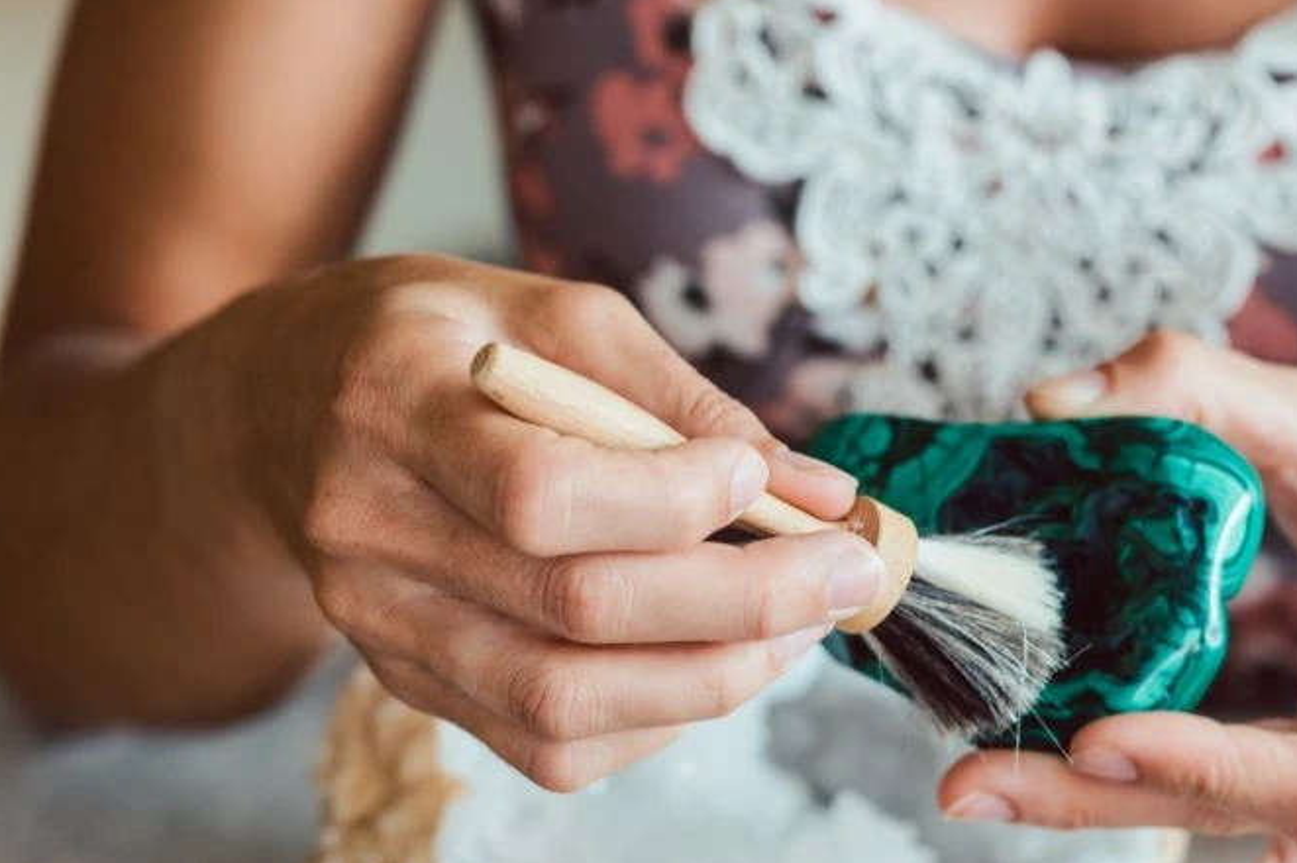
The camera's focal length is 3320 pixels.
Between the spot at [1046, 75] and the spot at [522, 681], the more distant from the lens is the spot at [1046, 75].
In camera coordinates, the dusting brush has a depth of 593 millimetres.
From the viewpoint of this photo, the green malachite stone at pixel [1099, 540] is 598 millimetres away.
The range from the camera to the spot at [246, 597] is 750 millimetres.
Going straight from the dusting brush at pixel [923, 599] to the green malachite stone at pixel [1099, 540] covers 34 millimetres.
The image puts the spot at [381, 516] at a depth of 576 millimetres.
